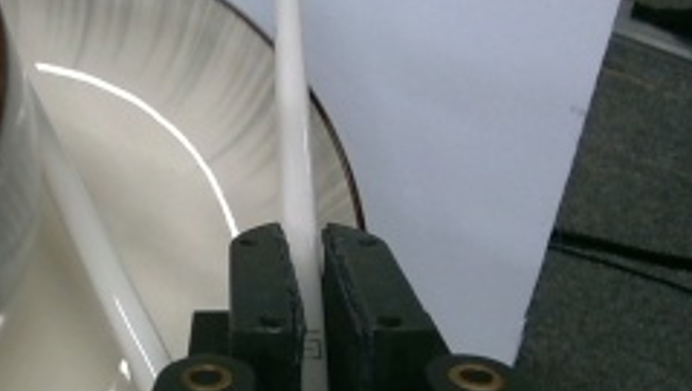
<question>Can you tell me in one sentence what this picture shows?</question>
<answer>A black gripper holds a thin white stick over a pale, dark-rimmed dish, with another white stick to the left and a white sheet and dark grey carpet to the right.</answer>
<question>What depth does the camera see the white chopstick at pixel <290, 79> at?</question>
<answer>Close to 0.138 m.</answer>
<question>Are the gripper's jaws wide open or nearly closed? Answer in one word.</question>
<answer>Closed</answer>
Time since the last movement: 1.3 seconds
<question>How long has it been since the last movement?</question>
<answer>1.3 seconds</answer>
<question>Find the distance between the spot at pixel <519, 265> and the plate at pixel <172, 140>.</question>
<answer>It comes to 0.090 m.</answer>
